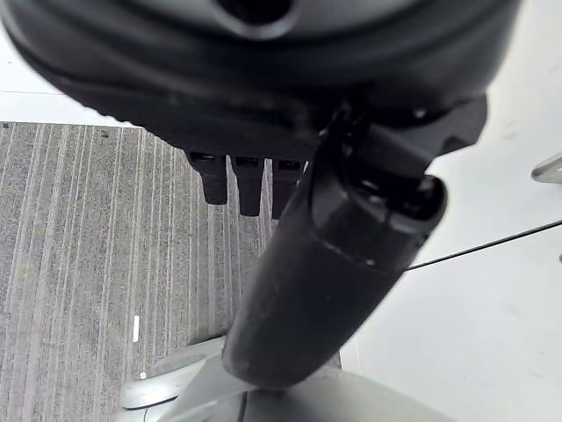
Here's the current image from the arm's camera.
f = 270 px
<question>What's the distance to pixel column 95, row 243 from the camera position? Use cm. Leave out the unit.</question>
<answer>57.7</answer>
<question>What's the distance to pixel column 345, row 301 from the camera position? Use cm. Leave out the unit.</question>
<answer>6.2</answer>
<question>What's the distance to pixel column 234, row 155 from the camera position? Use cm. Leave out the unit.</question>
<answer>8.1</answer>
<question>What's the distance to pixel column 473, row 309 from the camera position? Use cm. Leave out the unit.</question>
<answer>25.6</answer>
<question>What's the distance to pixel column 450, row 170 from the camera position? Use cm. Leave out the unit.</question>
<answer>27.5</answer>
